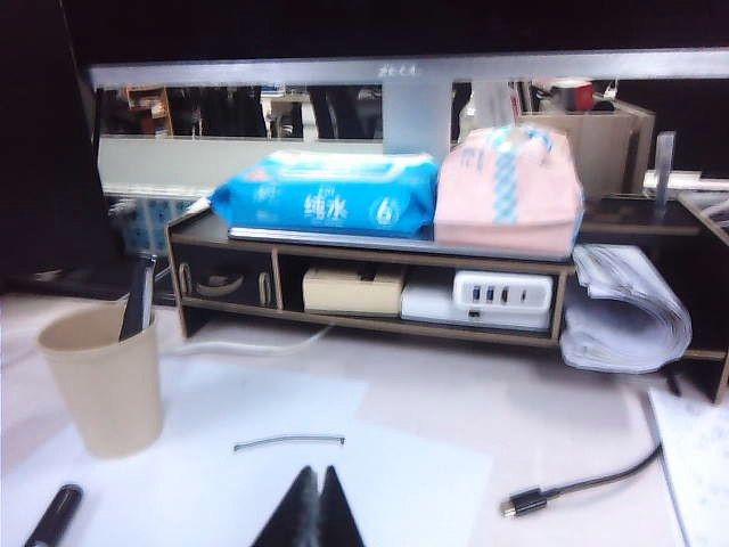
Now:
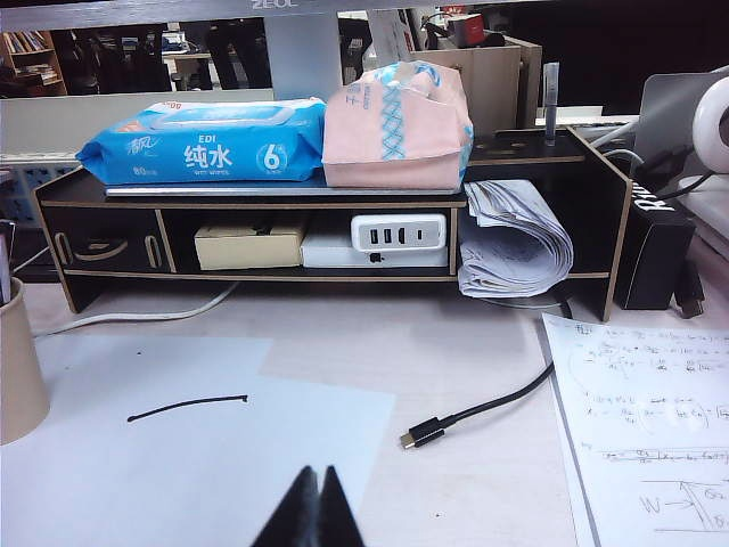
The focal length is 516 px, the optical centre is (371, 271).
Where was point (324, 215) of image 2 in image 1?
[426, 268]
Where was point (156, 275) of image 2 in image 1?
[263, 309]
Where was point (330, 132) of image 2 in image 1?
[444, 193]
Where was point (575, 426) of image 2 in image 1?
[687, 515]
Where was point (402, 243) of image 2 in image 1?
[505, 302]
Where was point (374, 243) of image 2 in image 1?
[475, 300]
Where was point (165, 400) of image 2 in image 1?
[269, 433]
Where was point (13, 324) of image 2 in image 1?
[148, 348]
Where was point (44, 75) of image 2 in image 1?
[154, 110]
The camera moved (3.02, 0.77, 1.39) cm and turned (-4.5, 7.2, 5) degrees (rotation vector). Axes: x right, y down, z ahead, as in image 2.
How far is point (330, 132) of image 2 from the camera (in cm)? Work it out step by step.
In image 1: (444, 193)
Lens distortion: small
Corrected for the turn = (444, 193) rotated by (4.5, -7.2, -5) degrees = (370, 149)
Parallax in x = 370 - 330 = 40 px
Pixels from centre = 370 - 371 = -1 px
Depth = (focal length * move right - pixels from centre * move ahead) / parallax = (516 * 3.02 - (-1) * 1.39) / 40 = (1558.32 - (-1.39)) / 40 = 1559.71 / 40 = 39.0 cm
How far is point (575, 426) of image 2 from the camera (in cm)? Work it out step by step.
In image 1: (687, 515)
Lens distortion: small
Corrected for the turn = (687, 515) rotated by (4.5, -7.2, -5) degrees = (612, 430)
Parallax in x = 612 - 575 = 37 px
Pixels from centre = 612 - 371 = 241 px
Depth = (focal length * move right - pixels from centre * move ahead) / parallax = (516 * 3.02 - 241 * 1.39) / 37 = (1558.32 - 334.99) / 37 = 1223.33 / 37 = 33.1 cm
